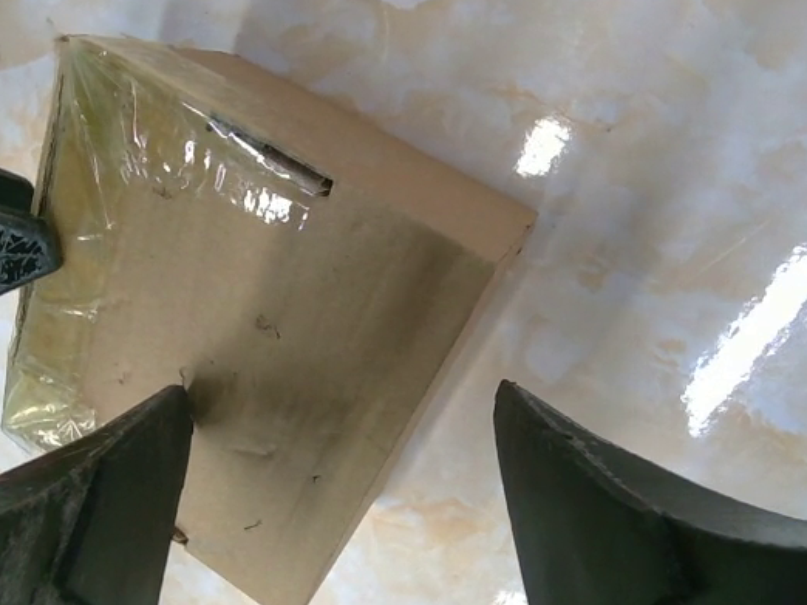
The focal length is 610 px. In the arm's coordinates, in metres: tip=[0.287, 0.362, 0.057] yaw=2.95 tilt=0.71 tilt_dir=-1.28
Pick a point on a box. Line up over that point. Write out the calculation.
Box: pixel (266, 252)
Spot straight below the gripper: (346, 398)
Gap right in the picture ≈ -0.010 m
Gap up in the picture ≈ 0.038 m
Picture right, in the arm's axes = (cos(yaw), sin(yaw)) = (cos(2.95), sin(2.95)) = (-0.982, 0.190)
Picture up, in the arm's axes = (-sin(yaw), cos(yaw)) = (-0.190, -0.982)
Move = gap right × picture right + gap up × picture up = -0.010 × (-0.982, 0.190) + 0.038 × (-0.190, -0.982) = (0.003, -0.039) m
Goal = tip + move = (0.287, 0.362) + (0.003, -0.039) = (0.290, 0.323) m
Distance to move = √(0.003² + (-0.039)²) = 0.039 m
Already lined up (within 0.02 m)? 0.039 ≥ 0.02, so no
